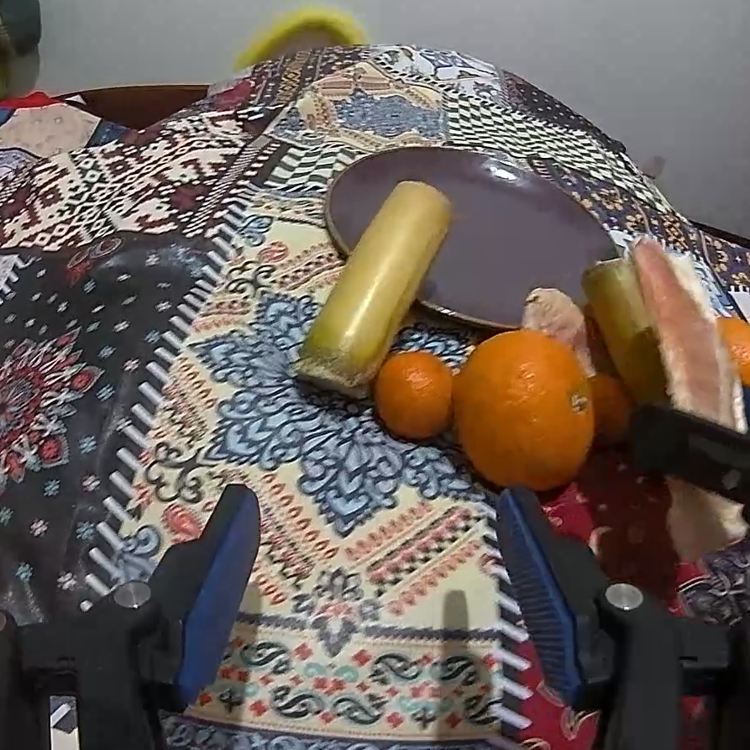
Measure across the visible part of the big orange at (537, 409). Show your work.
True size ≈ 5.2 cm
Edges: (453, 409), (591, 409)
Size in pixels = 591 - 453 = 138 px
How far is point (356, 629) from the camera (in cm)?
14.3
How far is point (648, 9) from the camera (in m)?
1.171
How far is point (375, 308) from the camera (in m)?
0.209
